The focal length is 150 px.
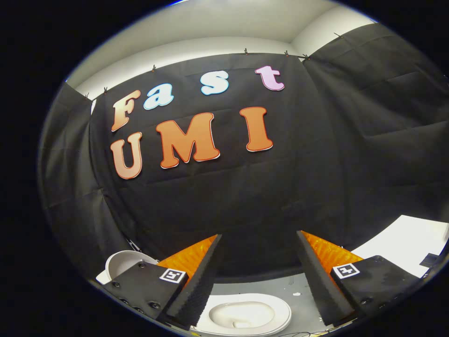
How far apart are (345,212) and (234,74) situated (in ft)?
5.065

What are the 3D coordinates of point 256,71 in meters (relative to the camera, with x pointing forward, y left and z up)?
(1.015, -0.211, 0.928)

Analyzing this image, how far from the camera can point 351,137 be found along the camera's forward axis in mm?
791

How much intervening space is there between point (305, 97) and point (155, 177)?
4.262 feet

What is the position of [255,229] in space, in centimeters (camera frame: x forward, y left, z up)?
(92.2, -19.0, -46.2)

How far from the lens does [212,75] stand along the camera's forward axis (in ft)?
3.324

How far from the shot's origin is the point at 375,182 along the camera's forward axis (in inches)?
26.17

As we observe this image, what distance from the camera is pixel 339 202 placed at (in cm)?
87.1

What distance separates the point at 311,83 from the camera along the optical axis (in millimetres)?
973

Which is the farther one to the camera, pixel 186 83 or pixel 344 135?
pixel 186 83

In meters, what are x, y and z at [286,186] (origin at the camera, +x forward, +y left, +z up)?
(0.931, -0.403, -0.138)

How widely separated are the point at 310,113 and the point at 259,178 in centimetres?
69.3

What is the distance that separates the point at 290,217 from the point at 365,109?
3.486 ft

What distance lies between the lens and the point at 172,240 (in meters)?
0.975

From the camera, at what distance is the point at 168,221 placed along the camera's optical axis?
0.963 metres

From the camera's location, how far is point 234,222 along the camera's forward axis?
3.044ft

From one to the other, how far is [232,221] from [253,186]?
29.0 centimetres

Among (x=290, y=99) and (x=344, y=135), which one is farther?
(x=290, y=99)

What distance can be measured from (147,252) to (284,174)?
1351mm

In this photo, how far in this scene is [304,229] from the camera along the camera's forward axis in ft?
2.952
